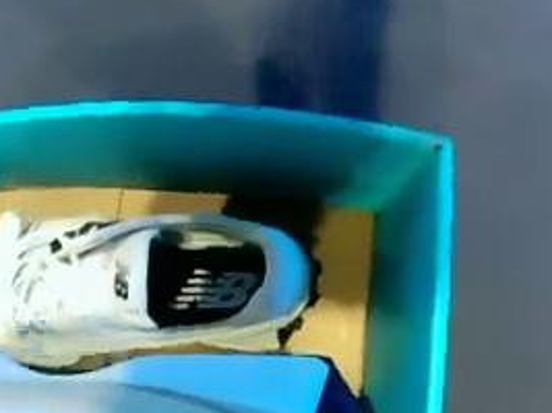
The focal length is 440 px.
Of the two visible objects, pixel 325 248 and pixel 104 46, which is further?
pixel 104 46

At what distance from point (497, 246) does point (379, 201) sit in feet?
0.417

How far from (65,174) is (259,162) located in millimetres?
164

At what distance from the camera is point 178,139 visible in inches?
10.13

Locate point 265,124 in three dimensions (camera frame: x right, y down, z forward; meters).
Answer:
(-0.007, -0.043, 0.230)

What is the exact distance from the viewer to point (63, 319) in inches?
9.45

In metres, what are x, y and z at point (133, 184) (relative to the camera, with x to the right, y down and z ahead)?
(-0.116, -0.023, 0.346)

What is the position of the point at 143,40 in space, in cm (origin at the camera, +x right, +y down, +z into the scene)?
(-13.6, -16.9, 40.0)

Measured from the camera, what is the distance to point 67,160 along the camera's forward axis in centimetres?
29.2

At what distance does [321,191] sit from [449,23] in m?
0.253

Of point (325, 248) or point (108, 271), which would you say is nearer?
point (108, 271)

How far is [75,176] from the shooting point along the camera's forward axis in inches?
12.87

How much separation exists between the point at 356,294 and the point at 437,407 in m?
0.152

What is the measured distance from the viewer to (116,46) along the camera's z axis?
0.398 meters

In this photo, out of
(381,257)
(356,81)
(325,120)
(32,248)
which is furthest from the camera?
(356,81)

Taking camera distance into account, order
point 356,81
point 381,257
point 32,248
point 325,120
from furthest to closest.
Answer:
point 356,81 → point 381,257 → point 32,248 → point 325,120

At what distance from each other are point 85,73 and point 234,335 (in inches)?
12.12

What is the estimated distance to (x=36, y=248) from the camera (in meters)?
0.259

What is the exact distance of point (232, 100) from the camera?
1.256ft

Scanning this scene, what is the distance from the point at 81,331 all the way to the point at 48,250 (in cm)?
5.9

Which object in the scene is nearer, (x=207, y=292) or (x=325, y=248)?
(x=207, y=292)

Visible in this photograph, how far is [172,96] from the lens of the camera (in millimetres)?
384

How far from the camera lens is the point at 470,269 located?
1.147 feet
